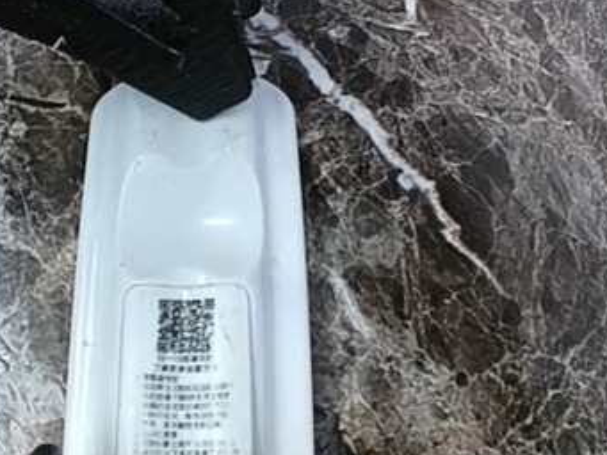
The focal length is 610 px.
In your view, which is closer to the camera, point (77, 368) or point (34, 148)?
point (77, 368)

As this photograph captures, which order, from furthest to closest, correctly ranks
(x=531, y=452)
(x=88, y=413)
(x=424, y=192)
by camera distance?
(x=424, y=192)
(x=531, y=452)
(x=88, y=413)

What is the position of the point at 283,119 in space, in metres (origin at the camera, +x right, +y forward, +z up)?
(-0.004, 0.140, 0.025)

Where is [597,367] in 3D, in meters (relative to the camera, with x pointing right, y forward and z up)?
(0.075, 0.141, -0.036)

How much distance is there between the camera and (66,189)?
0.470 feet

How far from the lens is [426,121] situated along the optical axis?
0.527ft

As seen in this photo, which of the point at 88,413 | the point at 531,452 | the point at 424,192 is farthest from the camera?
the point at 424,192

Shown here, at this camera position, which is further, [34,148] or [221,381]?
[34,148]

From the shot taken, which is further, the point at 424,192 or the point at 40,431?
the point at 424,192

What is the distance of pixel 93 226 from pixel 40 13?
1.79 inches

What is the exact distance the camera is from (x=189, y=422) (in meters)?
0.105

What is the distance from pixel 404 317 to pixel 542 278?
38mm

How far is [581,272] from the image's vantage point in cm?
14.9

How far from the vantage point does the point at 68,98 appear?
15.3 cm

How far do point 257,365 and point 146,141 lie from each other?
0.176 ft

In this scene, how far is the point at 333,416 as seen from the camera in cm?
13.1

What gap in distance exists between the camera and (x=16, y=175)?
14.3cm

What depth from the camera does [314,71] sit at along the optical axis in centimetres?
16.3

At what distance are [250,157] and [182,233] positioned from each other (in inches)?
0.90

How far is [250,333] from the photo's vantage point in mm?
114

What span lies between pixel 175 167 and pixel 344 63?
65 millimetres

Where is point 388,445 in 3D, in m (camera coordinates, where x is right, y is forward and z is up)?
(0.020, 0.130, -0.048)
